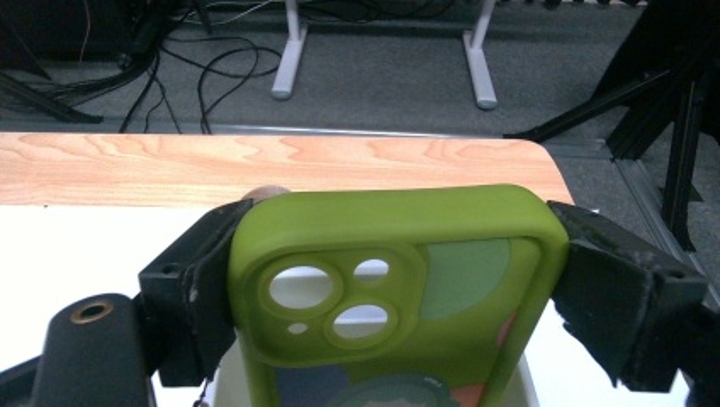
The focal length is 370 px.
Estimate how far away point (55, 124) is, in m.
1.208
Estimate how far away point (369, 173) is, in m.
0.319
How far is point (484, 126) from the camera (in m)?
1.345
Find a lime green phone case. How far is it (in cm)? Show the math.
Pixel: (391, 284)
Edges: (230, 297), (549, 294)
Size in pixels = sqrt((549 - 230)^2 + (297 - 294)^2) = 319 px
Real size: about 7.0 cm
Depth = focal length * real size / size in pixels = 370 * 7.0 / 319 = 8.1 cm
